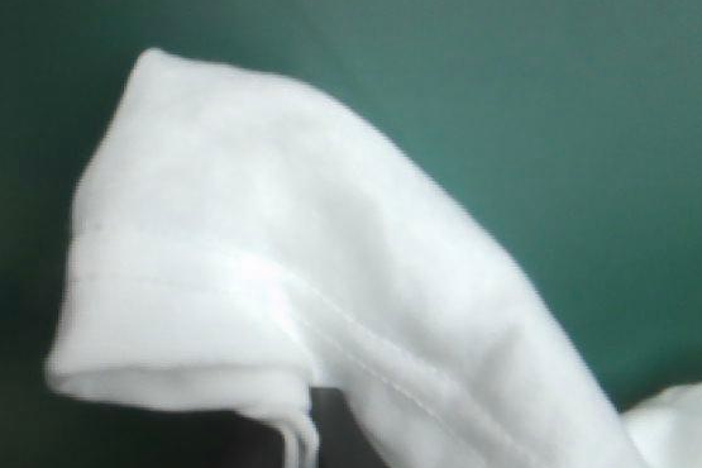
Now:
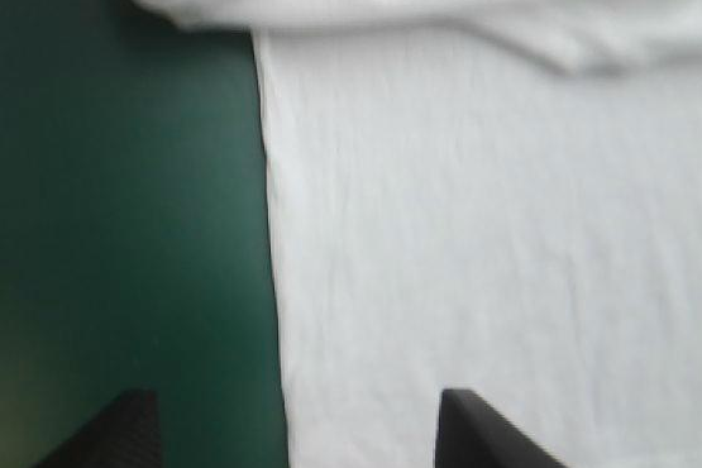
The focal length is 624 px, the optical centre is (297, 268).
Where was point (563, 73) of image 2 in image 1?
out of view
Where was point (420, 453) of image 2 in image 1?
out of view
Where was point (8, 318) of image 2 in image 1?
out of view
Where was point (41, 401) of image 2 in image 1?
out of view
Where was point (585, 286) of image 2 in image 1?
out of view
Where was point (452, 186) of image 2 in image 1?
out of view
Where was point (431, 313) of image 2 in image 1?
out of view
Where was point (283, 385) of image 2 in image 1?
out of view
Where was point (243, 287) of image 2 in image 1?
out of view
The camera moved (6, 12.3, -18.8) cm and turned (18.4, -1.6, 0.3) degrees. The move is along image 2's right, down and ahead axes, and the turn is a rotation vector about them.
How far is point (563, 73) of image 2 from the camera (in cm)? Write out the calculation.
Same point in image 1: out of view, so can't triangulate
Depth ~ 33.0 cm
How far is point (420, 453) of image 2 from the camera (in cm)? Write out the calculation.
Same point in image 1: out of view, so can't triangulate
Depth ~ 30.9 cm
